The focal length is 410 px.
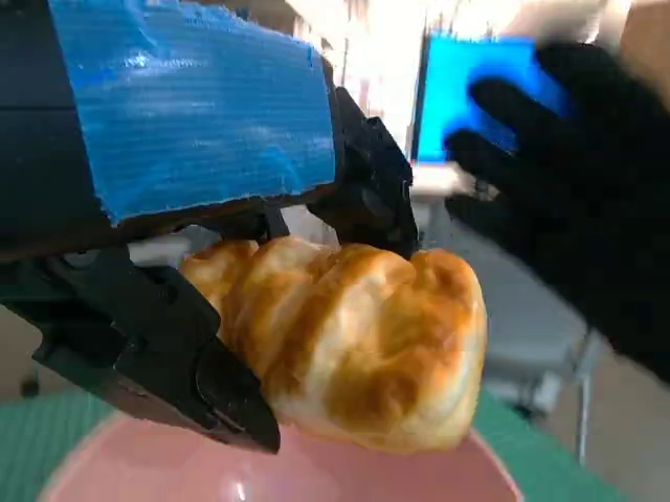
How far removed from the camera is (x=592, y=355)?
1.023m

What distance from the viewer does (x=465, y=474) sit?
210 mm

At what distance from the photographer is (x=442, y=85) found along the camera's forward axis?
1.107 meters

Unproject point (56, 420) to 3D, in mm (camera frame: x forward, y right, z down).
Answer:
(323, -220, 133)

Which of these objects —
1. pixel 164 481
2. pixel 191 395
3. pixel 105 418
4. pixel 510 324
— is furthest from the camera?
pixel 510 324

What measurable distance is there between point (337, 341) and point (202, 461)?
16.0cm

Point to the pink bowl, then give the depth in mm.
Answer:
[419, 475], 230 mm

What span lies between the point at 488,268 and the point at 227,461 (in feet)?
2.695

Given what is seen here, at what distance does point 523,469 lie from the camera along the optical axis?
31.6 cm

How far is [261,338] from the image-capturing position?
113 millimetres

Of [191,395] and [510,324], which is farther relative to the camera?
[510,324]

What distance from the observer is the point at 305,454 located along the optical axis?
0.835ft

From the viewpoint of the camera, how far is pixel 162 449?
202 millimetres

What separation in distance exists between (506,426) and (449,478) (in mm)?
177

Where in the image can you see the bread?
[356,341]

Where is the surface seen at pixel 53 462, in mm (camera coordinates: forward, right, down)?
(284, -195, 146)

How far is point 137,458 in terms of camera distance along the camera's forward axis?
190 millimetres

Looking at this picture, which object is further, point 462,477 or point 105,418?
point 105,418

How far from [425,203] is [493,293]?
28.4cm
